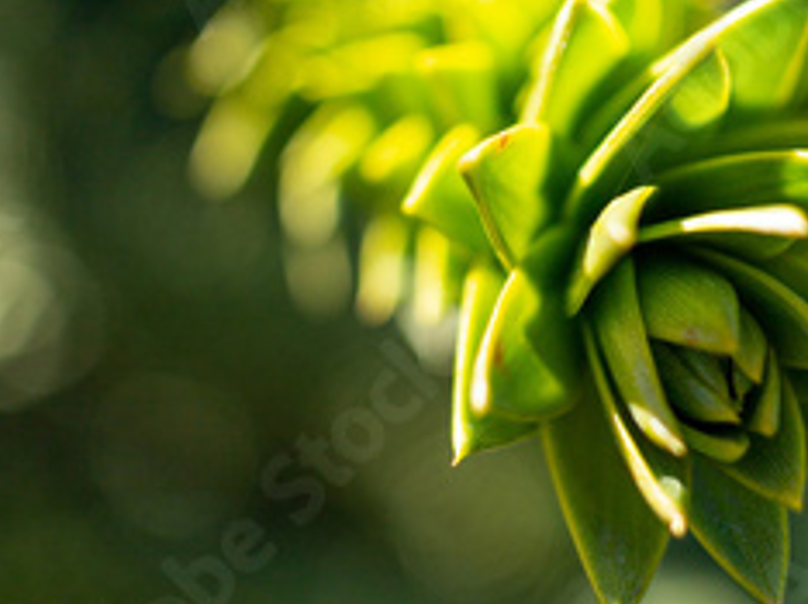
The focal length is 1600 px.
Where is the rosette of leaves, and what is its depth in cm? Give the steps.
Position in the image: (695, 281)
Opposite edges: (688, 39), (751, 591)
Size in pixels = √((751 - 688)² + (591 - 39)²) = 556 px
Actual size ≈ 6.5 cm
Depth = focal length · actual size / size in pixels = 1600 · 6.5 / 556 = 18.7 cm
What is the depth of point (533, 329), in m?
0.186
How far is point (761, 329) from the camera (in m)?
0.188
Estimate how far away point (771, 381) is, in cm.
18.3
